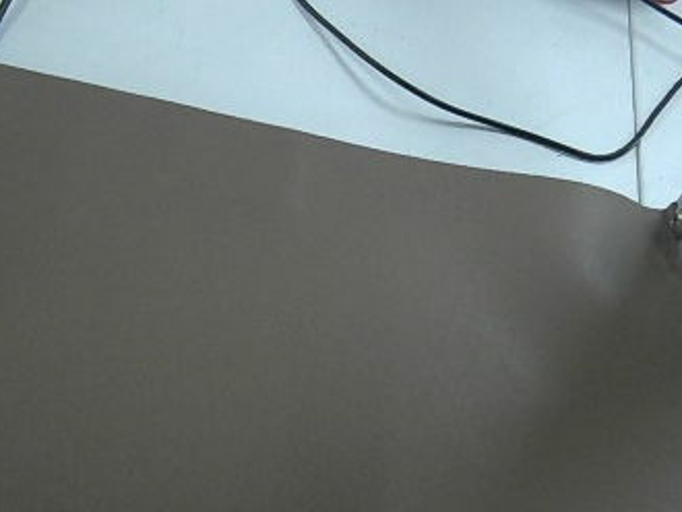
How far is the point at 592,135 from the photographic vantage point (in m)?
0.49

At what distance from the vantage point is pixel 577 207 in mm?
315

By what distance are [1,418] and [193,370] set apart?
0.159 feet

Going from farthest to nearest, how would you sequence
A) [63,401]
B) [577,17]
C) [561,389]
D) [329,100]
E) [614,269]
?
[577,17] > [329,100] > [614,269] > [561,389] > [63,401]

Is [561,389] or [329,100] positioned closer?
[561,389]

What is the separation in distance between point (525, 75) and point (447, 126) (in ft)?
0.21

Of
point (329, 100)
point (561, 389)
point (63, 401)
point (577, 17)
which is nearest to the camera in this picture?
point (63, 401)

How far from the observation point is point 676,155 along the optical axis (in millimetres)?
496

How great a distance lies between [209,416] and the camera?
251 mm

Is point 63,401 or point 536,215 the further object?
point 536,215

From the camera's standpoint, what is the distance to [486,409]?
0.871ft

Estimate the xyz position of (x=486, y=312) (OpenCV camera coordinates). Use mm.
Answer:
(44, 17, 286)

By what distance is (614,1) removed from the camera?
562 millimetres

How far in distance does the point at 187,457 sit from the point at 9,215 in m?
0.09

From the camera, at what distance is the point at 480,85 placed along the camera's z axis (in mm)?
501

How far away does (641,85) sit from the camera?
523 millimetres

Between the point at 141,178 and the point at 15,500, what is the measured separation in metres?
0.10

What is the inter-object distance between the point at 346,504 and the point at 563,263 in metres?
0.11

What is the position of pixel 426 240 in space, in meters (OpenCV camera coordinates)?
(0.027, -0.005, 0.298)

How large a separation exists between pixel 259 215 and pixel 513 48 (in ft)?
0.91

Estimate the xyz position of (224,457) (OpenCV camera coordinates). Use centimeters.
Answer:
(-3.0, 5.1, 24.5)

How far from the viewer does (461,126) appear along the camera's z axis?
1.580 ft
